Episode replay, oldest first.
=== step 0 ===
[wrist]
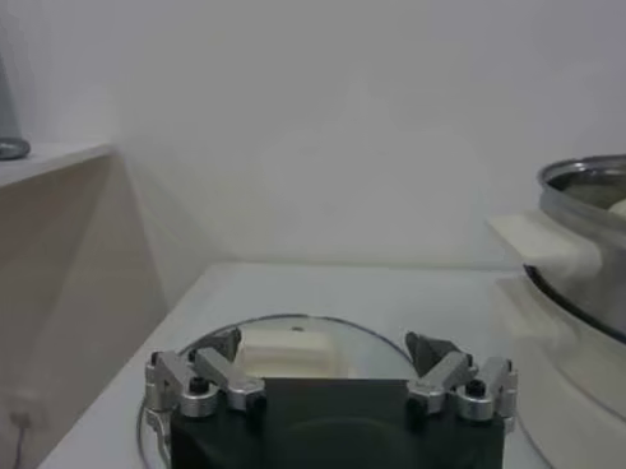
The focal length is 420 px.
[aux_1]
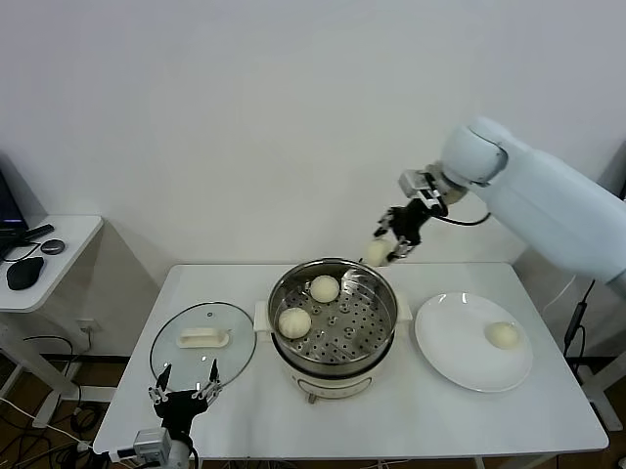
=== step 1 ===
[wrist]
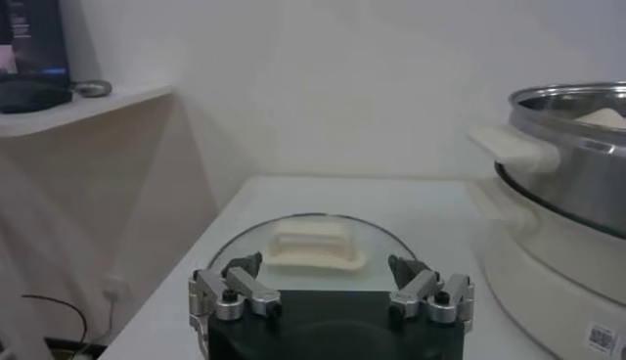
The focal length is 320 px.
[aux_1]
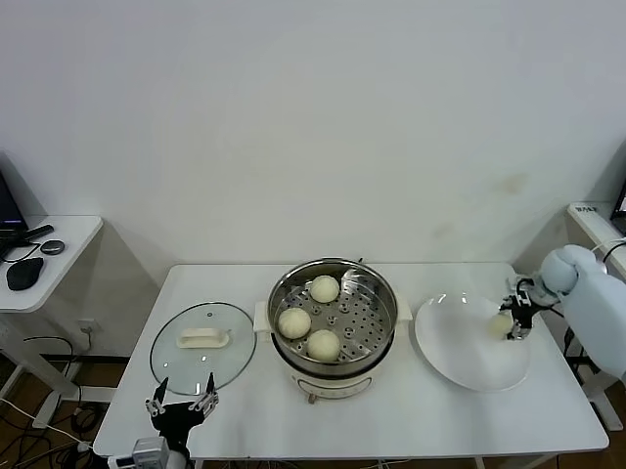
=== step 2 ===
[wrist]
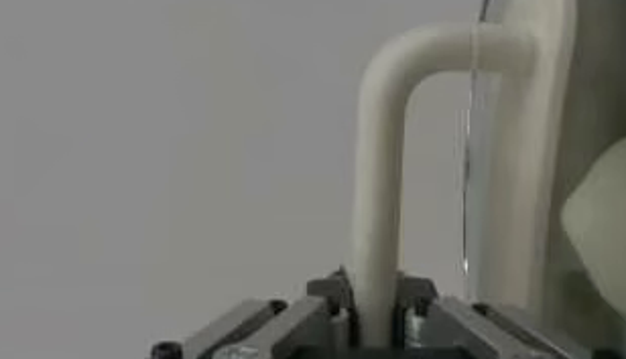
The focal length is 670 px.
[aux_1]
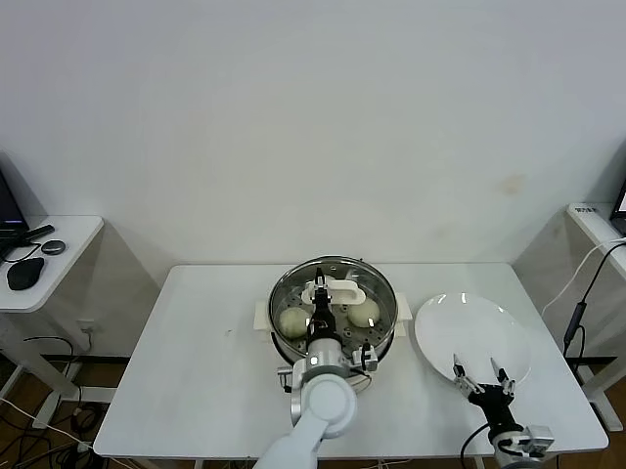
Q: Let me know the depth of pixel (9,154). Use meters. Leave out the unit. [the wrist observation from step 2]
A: 0.475
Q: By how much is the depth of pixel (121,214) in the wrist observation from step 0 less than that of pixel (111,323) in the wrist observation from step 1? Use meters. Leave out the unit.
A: 0.323
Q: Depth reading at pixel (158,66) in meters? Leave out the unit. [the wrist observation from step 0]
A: 0.622
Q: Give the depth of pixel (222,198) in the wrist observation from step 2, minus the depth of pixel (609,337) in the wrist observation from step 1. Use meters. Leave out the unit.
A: 0.247
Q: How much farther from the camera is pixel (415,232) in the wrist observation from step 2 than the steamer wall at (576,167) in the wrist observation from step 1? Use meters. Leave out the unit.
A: 0.286
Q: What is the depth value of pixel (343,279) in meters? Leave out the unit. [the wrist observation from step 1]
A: 0.402
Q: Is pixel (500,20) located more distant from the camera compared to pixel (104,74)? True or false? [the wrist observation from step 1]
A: false
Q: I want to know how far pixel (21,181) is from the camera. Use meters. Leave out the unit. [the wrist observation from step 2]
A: 0.480
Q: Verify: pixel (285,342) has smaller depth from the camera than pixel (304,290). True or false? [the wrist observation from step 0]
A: true
